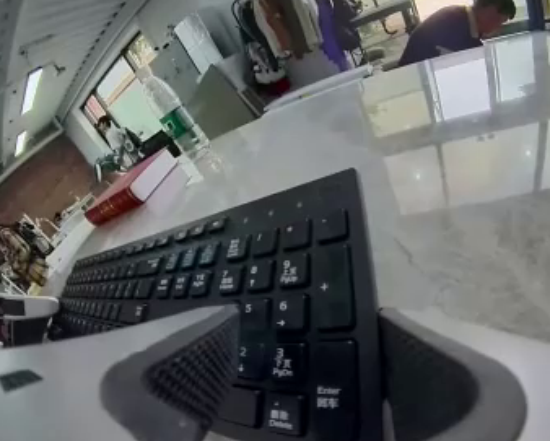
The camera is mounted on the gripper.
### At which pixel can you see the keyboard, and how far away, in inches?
(x=220, y=261), 5 in

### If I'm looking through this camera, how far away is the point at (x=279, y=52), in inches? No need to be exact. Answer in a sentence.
The point at (x=279, y=52) appears at a camera distance of 87 in.

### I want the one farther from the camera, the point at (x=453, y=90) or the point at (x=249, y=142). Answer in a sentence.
Of the point at (x=453, y=90) and the point at (x=249, y=142), the camera is farther from the point at (x=249, y=142).

